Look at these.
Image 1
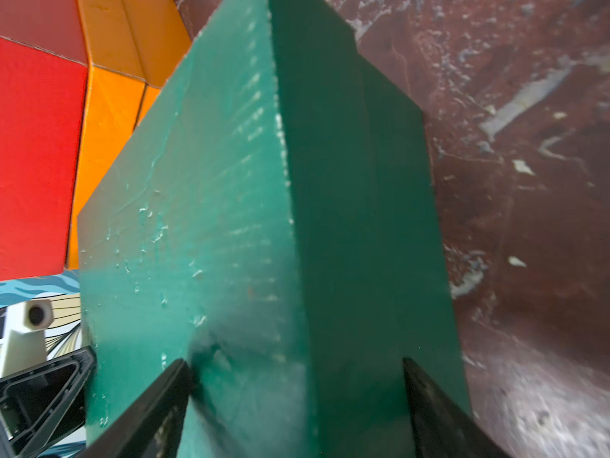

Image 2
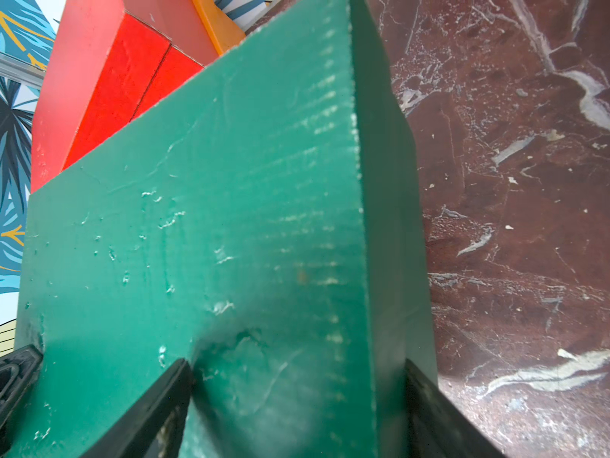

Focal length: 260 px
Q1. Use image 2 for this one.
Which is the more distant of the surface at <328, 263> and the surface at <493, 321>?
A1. The surface at <493, 321>.

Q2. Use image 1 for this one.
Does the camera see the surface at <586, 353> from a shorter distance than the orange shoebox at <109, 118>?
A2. Yes.

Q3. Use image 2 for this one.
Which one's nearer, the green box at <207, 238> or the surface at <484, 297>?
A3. The green box at <207, 238>.

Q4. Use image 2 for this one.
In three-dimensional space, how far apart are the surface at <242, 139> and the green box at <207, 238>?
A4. 3.4 cm.

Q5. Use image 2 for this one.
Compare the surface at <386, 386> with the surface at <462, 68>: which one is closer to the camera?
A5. The surface at <386, 386>.

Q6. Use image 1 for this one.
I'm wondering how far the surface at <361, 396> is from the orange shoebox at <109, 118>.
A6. 29.3 cm.

